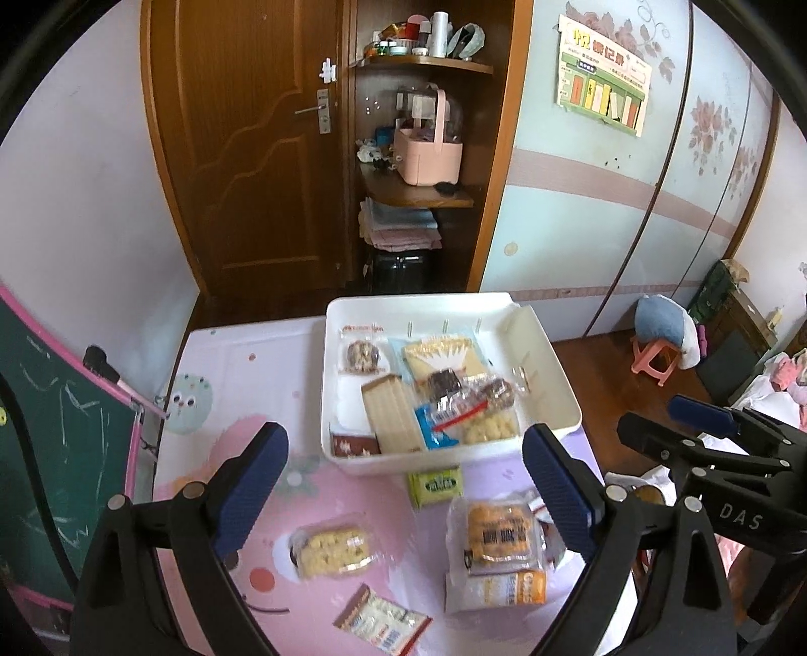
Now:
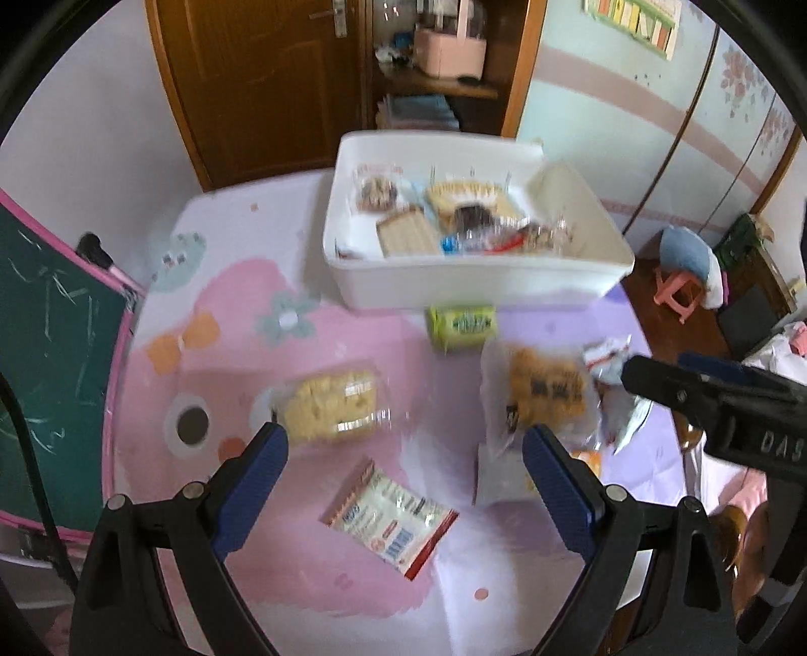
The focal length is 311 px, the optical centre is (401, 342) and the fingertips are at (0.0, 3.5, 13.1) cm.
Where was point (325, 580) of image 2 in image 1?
out of view
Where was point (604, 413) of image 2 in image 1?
[548, 540]
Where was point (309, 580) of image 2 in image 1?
out of view
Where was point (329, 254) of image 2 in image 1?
[326, 448]
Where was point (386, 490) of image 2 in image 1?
[380, 606]
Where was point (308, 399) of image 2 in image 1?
[320, 550]
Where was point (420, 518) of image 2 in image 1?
[404, 622]
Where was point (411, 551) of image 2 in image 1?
[399, 643]
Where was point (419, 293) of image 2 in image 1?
[399, 466]
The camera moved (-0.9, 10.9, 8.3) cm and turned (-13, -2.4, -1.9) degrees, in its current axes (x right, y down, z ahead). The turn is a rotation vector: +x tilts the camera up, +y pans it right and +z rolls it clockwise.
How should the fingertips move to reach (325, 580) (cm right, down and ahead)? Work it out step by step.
In image 1: out of view, so can't triangulate
Depth by eye ~ 19.4 cm
Right of the camera ~ -6.3 cm
Down from the camera ~ 19.5 cm
Offset = (right, down, depth) - fingertips = (-6.3, 19.5, 19.4) - (0.0, 3.5, 13.1) = (-6.3, 16.0, 6.3) cm
Between the fingers? no
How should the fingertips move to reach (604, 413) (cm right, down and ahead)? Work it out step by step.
In image 1: (548, 540)
Lens distortion: significant, but it mostly cancels in the depth
Without the rotation = (548, 540) rotated by (13, 2.4, 1.9) degrees = (542, 459)
Disparity in x = 542 - 604 = -62 px
Pixels from centre = 542 - 401 = 141 px
Depth = (focal length * move right - pixels from centre * move ahead) / disparity = (311 * (-0.9) - 141 * 8.3) / (-62) = (-279.9 - 1170.3) / (-62) = -1450.2 / (-62) = 23.4 cm
Right of the camera ~ 18.5 cm
Down from the camera ~ 6.5 cm
Offset = (right, down, depth) - fingertips = (18.5, 6.5, 23.4) - (0.0, 3.5, 13.1) = (18.5, 3.0, 10.3) cm
Between the fingers? no
